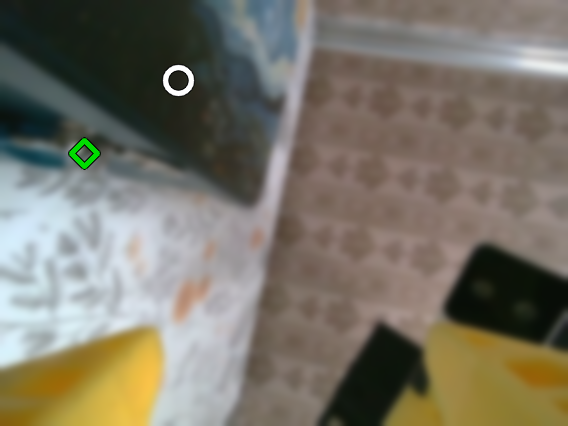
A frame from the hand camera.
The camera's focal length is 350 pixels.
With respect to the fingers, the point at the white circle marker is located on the left.
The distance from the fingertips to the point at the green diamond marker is 0.079 m.
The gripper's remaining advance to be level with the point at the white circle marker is 0.014 m.
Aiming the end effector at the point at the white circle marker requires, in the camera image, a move up.
